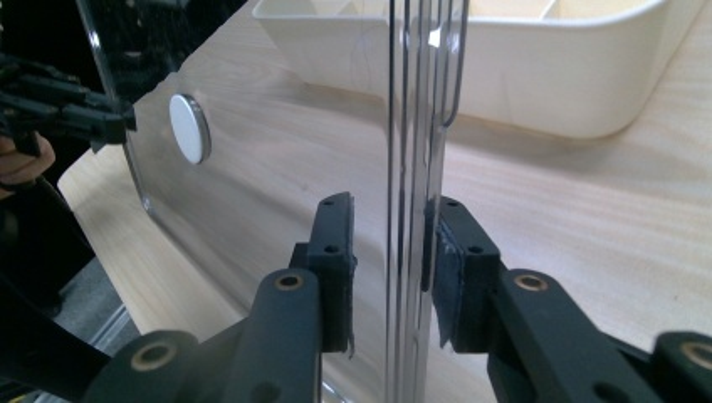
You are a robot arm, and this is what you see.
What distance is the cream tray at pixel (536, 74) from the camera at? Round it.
18 centimeters
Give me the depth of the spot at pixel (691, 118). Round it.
18 centimeters
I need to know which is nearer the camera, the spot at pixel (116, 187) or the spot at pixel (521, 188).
the spot at pixel (521, 188)
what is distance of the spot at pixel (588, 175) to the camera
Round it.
19 centimeters
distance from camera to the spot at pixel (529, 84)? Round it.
18 centimeters
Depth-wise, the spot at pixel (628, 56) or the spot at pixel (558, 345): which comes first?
the spot at pixel (558, 345)
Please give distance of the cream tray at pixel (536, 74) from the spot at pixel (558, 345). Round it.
16 centimeters
